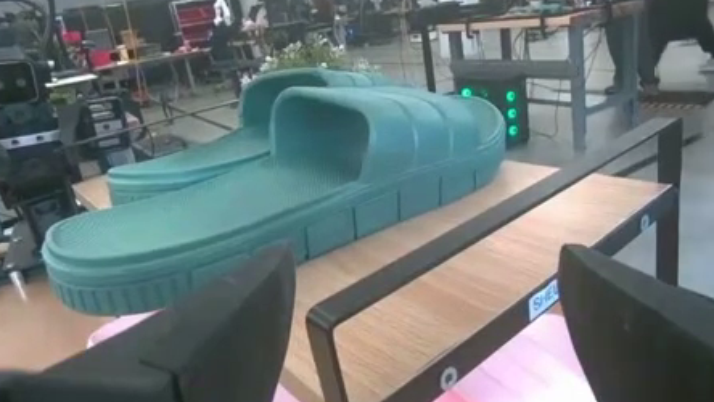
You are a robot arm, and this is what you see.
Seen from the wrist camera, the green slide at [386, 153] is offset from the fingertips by 0.3 inches left.
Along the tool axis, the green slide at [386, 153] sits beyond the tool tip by 5.2 inches.
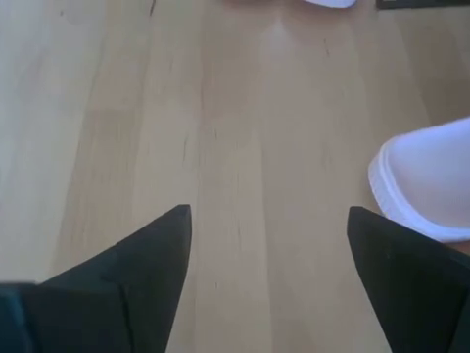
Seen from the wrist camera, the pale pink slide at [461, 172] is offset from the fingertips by 5.6 inches right.
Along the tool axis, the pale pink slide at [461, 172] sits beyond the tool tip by 4.3 inches.
